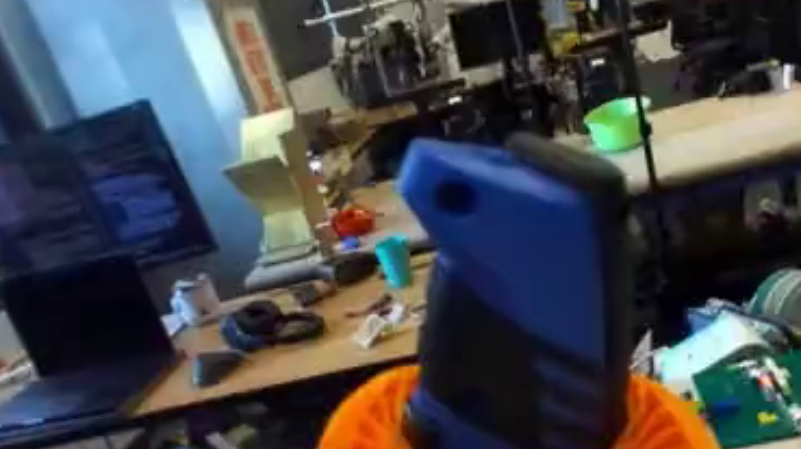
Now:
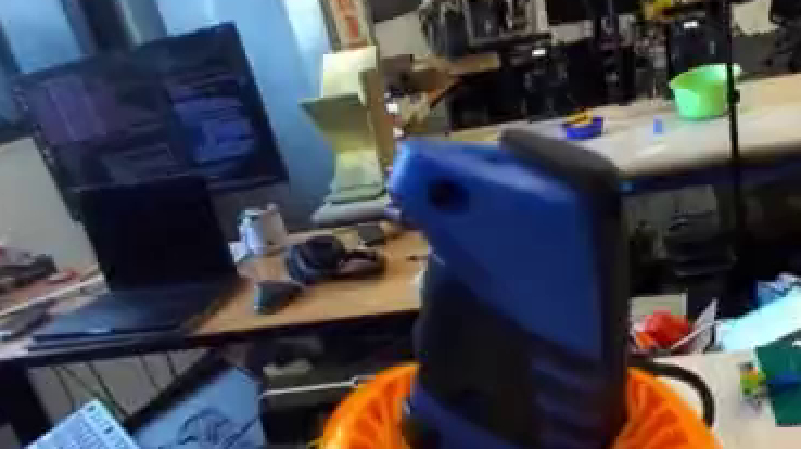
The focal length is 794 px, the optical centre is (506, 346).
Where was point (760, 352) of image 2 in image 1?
[697, 379]
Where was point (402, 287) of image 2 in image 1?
[344, 345]
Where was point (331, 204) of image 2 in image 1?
[262, 268]
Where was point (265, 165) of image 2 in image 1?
[193, 236]
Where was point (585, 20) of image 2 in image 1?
[495, 62]
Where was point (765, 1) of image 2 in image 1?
[665, 32]
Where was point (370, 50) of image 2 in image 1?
[287, 112]
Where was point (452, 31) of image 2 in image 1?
[367, 82]
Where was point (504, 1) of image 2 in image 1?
[415, 50]
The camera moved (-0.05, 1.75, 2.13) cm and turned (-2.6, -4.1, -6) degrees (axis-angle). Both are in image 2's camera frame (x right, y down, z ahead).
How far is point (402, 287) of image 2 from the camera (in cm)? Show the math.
In image 1: (344, 345)
Lens distortion: small
Corrected for the turn = (344, 345) rotated by (2.6, 4.1, 6) degrees = (405, 295)
Disparity in y = 295 − 287 = 8 px, too small to triangulate
Depth by eye ≈ 157.7 cm
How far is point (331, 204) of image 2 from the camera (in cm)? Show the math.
In image 1: (262, 268)
Lens distortion: small
Corrected for the turn = (262, 268) rotated by (2.6, 4.1, 6) degrees = (333, 211)
Disparity in y = 211 − 204 = 7 px, too small to triangulate
Depth by eye ≈ 230.2 cm
